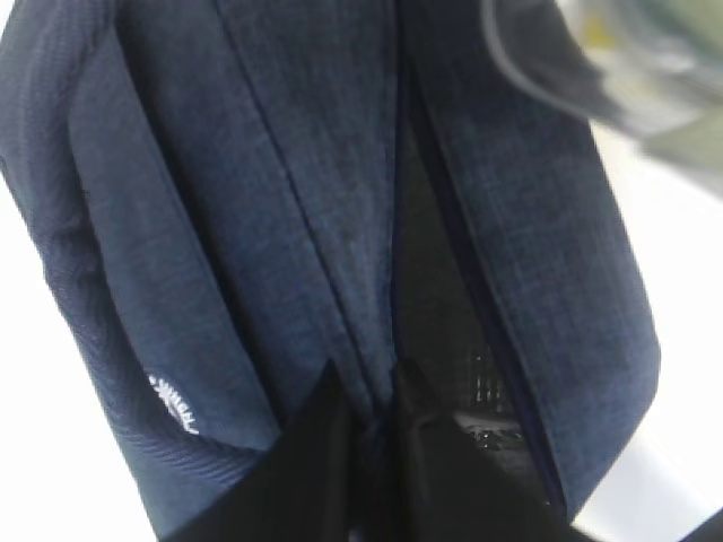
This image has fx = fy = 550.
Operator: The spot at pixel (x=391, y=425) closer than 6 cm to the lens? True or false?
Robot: false
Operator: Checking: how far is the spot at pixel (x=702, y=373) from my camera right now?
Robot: 33.3 cm
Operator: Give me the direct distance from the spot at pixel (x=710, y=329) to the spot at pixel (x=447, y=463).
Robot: 32.1 cm
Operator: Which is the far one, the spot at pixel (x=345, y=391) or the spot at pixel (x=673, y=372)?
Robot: the spot at pixel (x=673, y=372)
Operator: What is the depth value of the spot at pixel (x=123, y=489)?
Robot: 32.6 cm
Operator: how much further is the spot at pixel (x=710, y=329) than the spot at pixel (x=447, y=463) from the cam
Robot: 25.5 cm
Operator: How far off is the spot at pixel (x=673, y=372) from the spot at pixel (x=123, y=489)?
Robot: 33.0 cm
